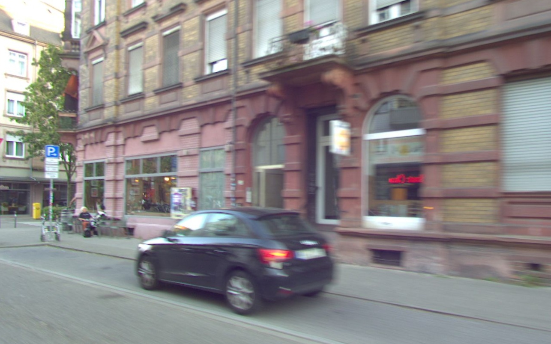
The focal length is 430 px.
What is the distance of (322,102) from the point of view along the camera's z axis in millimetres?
10682

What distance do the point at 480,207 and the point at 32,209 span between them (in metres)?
35.5

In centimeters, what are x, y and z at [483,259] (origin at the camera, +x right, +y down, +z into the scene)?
(393, 160, 796)

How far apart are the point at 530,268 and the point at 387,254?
2.75 metres

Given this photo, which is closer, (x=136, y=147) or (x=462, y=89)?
(x=462, y=89)

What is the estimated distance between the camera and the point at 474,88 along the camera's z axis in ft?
27.4

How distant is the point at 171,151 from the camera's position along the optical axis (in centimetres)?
1496

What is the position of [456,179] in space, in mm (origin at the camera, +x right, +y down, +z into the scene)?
(3631, 136, 8492)

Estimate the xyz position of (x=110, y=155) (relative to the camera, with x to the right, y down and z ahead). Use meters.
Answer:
(-6.70, -0.65, 17.52)

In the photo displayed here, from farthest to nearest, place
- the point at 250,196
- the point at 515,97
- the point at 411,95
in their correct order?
the point at 250,196, the point at 411,95, the point at 515,97

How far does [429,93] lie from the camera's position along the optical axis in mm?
8844

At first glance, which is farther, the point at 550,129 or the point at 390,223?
the point at 390,223

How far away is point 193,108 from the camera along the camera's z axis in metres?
14.1

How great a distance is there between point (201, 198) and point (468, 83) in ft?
28.4

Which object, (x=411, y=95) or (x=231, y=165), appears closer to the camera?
(x=411, y=95)

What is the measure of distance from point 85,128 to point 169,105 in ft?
20.0

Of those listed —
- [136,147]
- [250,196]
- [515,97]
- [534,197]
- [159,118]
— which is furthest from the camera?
[136,147]

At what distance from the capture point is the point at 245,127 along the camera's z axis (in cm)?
1233

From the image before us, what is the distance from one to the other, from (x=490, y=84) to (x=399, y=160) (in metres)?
2.63

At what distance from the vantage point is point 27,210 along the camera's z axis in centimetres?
3834

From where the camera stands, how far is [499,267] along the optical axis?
7.76 m

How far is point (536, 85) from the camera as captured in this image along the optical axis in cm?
793

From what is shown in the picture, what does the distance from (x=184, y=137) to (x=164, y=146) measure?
1253 mm
